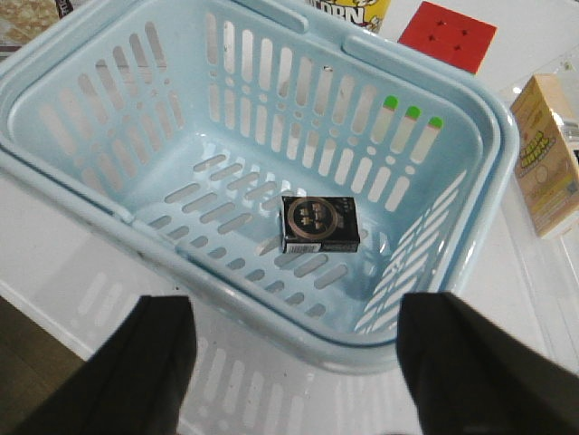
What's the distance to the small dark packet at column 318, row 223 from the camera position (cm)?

41.8 centimetres

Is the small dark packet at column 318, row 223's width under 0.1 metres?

yes

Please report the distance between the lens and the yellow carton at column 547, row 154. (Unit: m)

0.444 metres

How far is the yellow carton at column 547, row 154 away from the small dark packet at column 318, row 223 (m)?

0.239 metres

